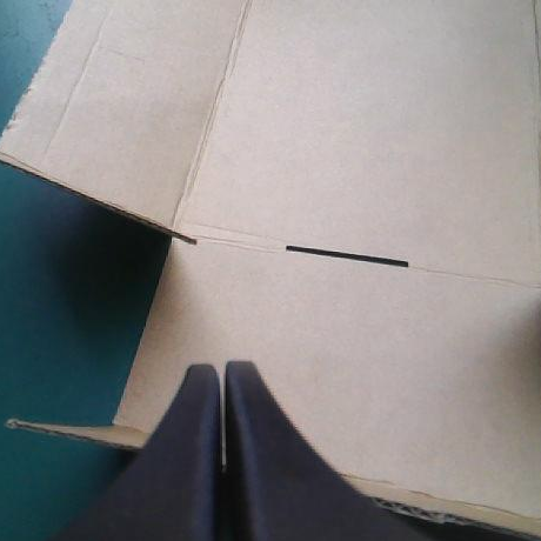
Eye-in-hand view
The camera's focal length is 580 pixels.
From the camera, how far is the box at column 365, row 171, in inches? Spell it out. twelve inches
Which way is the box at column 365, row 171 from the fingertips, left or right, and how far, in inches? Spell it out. three inches to the right
